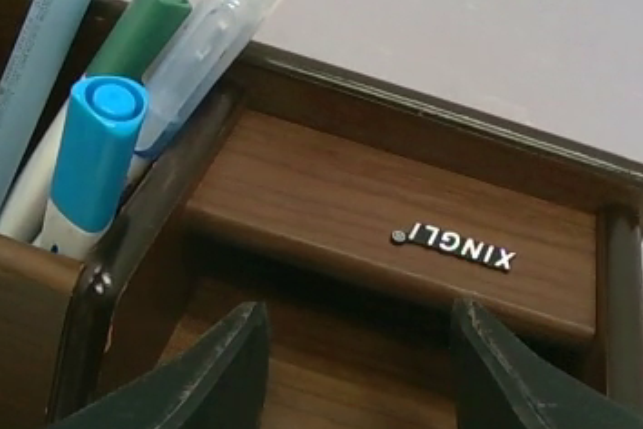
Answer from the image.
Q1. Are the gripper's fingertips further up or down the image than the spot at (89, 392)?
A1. Up.

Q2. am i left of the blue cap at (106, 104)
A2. No.

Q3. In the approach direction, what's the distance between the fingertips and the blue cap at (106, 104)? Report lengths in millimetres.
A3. 9 millimetres.

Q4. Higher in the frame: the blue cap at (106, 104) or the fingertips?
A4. The blue cap at (106, 104).

